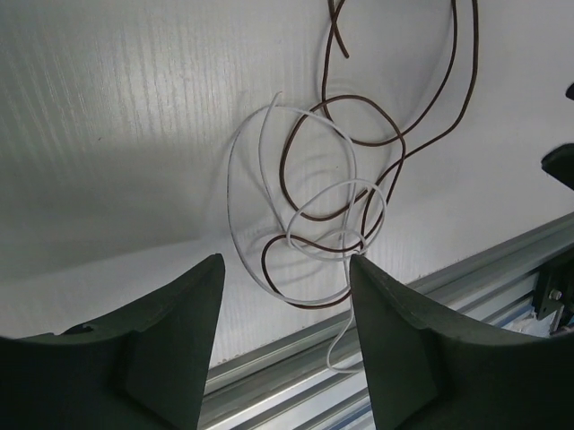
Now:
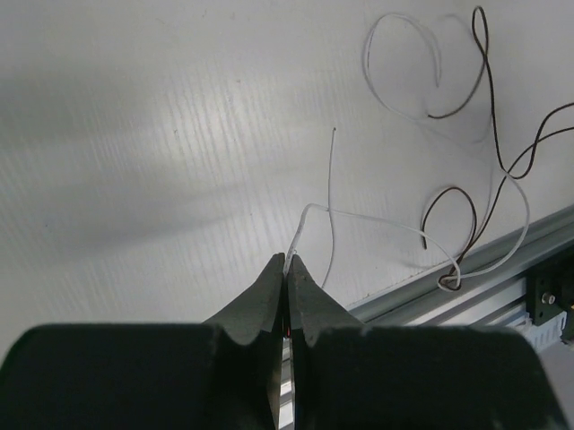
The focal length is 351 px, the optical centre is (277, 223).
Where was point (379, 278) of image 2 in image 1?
[433, 258]
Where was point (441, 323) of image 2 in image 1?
[469, 312]
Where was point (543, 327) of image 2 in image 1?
[539, 322]
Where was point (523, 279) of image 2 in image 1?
[536, 275]
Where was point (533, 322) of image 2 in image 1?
[537, 317]
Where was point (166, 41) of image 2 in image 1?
out of view
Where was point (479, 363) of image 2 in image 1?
on the gripper
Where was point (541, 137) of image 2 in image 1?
out of view
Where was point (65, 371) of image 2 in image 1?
on the gripper
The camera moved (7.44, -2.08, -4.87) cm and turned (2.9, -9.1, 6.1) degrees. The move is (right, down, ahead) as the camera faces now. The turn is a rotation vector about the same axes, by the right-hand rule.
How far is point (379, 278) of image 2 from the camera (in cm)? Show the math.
In image 1: (433, 258)
Lens distortion: small
Without the rotation = (433, 258) rotated by (-2.9, 9.1, -6.1) degrees = (511, 258)
Shift in x = 511 − 379 = 132 px
Pixels from centre = 511 − 277 = 234 px
Depth = (focal length × move right − pixels from centre × move ahead) ÷ shift = (351 × 7.44 − 234 × (-4.87)) ÷ 132 = (2611.44 − (-1139.58)) ÷ 132 = 3751.02 ÷ 132 = 28.4 cm
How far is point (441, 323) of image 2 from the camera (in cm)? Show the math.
In image 1: (469, 312)
Lens distortion: small
Without the rotation = (469, 312) rotated by (-2.9, 9.1, -6.1) degrees = (563, 316)
Shift in x = 563 − 441 = 122 px
Pixels from centre = 563 − 277 = 286 px
Depth = (focal length × move right − pixels from centre × move ahead) ÷ shift = (351 × 7.44 − 286 × (-4.87)) ÷ 122 = (2611.44 − (-1392.82)) ÷ 122 = 4004.26 ÷ 122 = 32.8 cm
